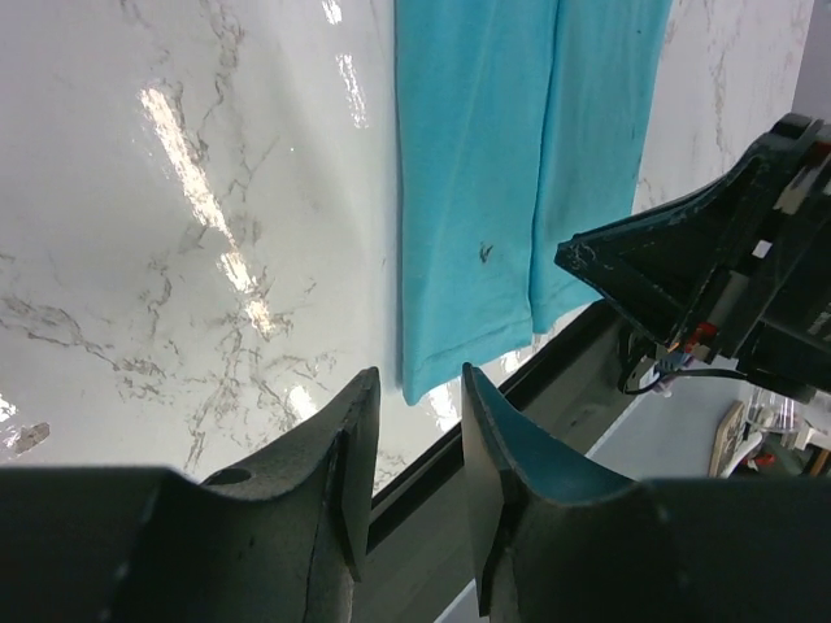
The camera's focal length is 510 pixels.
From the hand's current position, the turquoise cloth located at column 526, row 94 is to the right.
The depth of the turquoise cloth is 25 cm.
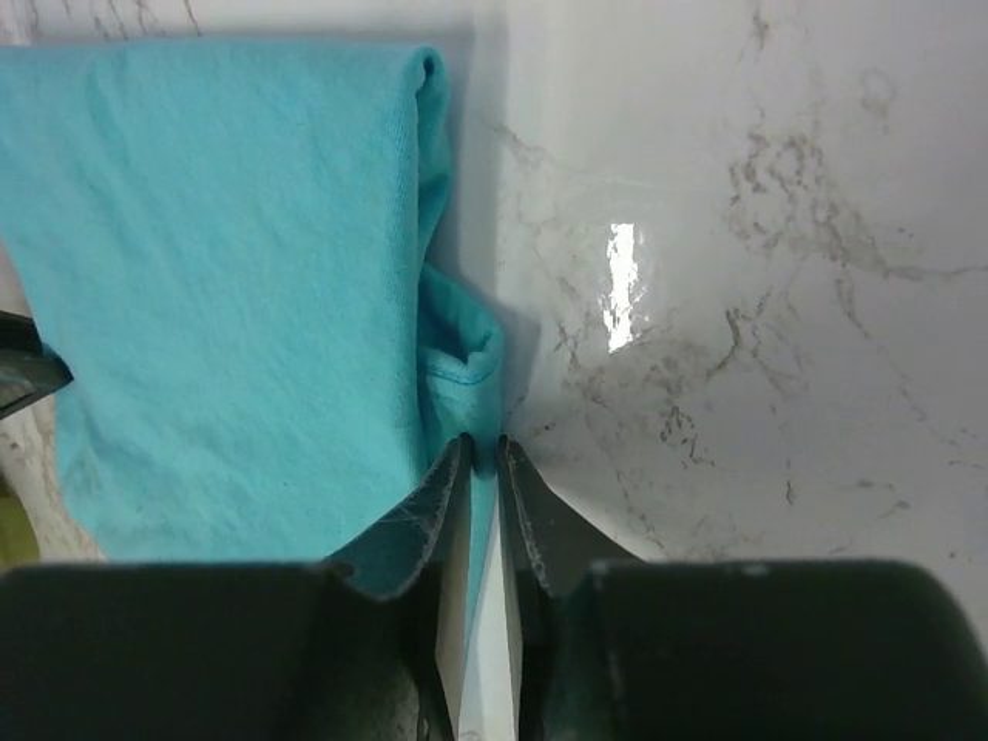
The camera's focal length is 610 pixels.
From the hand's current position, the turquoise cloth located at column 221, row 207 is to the left.
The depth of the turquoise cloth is 16 cm.
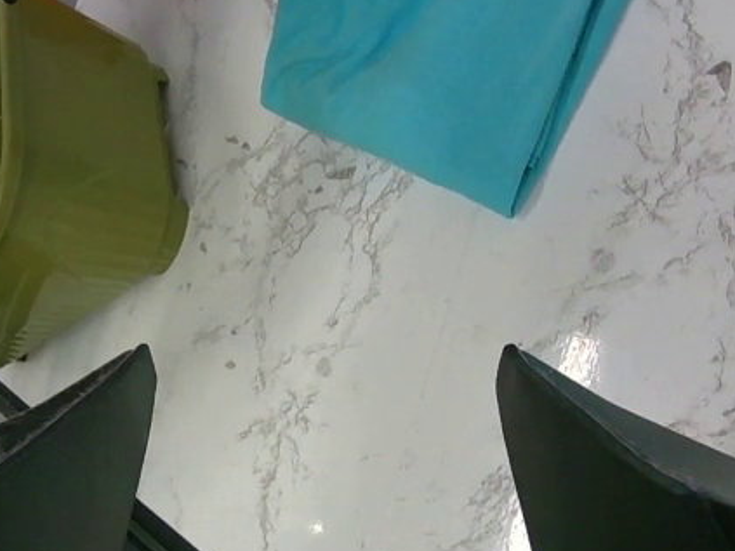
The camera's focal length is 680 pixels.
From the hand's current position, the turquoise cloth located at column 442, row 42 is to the right.
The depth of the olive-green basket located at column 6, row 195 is 44 cm.
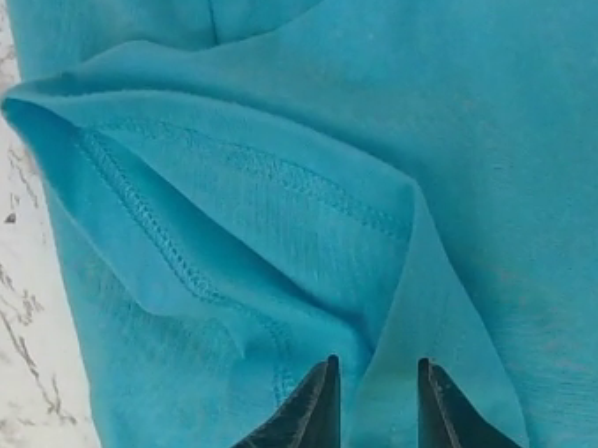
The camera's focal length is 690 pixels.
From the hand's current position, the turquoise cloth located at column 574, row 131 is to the right.
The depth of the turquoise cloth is 17 cm.
